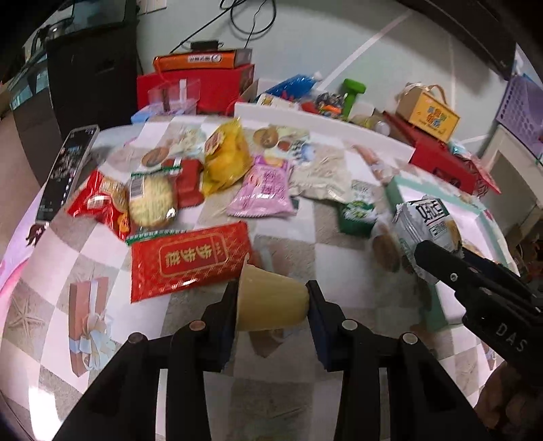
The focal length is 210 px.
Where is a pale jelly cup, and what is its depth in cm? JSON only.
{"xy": [271, 301], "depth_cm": 9.3}
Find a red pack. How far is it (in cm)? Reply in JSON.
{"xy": [190, 259], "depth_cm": 16.6}
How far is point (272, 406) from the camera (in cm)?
11.3
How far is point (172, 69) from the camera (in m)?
0.370
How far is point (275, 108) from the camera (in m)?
0.348
